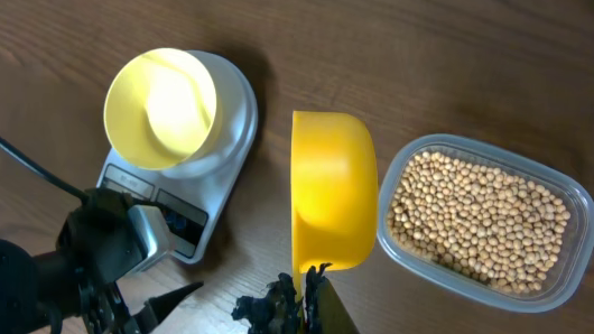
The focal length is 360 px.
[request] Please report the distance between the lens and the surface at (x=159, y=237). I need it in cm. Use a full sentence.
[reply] The range from the camera to the surface at (x=159, y=237) is 26.8 cm.
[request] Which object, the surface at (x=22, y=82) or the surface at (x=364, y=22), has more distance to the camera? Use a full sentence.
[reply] When the surface at (x=22, y=82) and the surface at (x=364, y=22) are compared by camera distance, the farther is the surface at (x=22, y=82).
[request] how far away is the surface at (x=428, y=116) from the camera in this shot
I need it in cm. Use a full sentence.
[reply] From the viewpoint of this photo, the surface at (x=428, y=116) is 38.2 cm away.
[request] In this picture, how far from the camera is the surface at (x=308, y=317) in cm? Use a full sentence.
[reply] In this image, the depth of the surface at (x=308, y=317) is roughly 7.4 cm.
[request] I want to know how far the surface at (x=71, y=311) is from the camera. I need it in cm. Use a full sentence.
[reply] The surface at (x=71, y=311) sits 27.4 cm from the camera.
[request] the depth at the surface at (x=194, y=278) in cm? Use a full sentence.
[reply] Relative to the camera, the surface at (x=194, y=278) sits at a depth of 40.2 cm.
